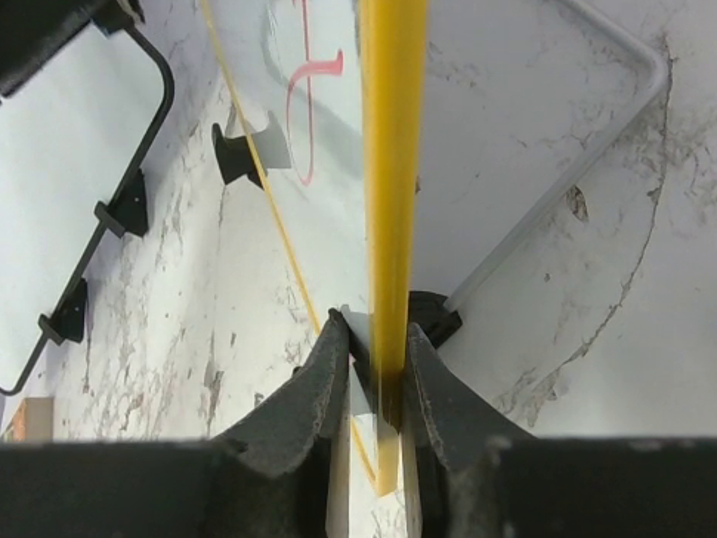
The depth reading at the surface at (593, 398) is 161 millimeters.
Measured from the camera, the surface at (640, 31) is 165 millimeters away.
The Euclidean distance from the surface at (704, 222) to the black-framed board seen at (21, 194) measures 528 millimeters.
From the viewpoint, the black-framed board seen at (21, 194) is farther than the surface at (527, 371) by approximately 328 millimeters.
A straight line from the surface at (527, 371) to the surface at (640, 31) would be 108 millimeters long.
